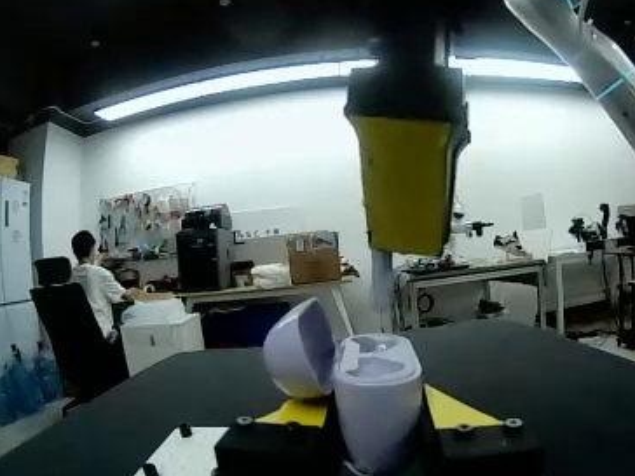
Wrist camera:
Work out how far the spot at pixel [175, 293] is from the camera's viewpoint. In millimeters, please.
2812 millimeters
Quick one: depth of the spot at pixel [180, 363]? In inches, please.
24.2 inches
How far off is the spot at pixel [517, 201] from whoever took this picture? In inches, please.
117.5 inches
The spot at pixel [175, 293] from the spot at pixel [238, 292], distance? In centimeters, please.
62.6 centimeters
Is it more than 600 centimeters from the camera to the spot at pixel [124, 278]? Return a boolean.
false
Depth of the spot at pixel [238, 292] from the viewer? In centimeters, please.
260.0 centimeters
